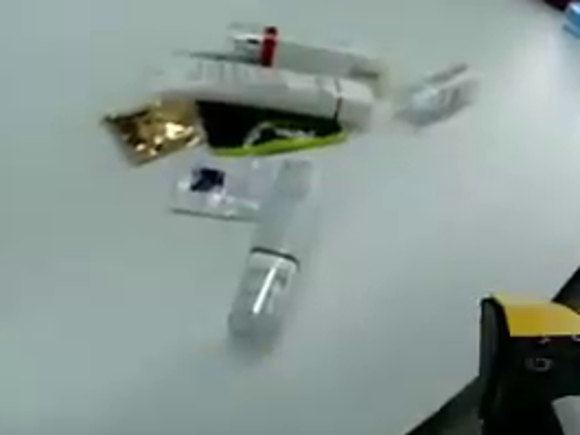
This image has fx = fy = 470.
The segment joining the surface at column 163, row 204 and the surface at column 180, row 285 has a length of 0.064 metres.
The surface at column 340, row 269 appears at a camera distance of 0.294 metres.
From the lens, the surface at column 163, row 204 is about 0.300 metres away.
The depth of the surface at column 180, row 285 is 0.263 metres.
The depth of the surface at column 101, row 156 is 0.316 metres.
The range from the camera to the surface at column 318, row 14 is 0.557 metres.
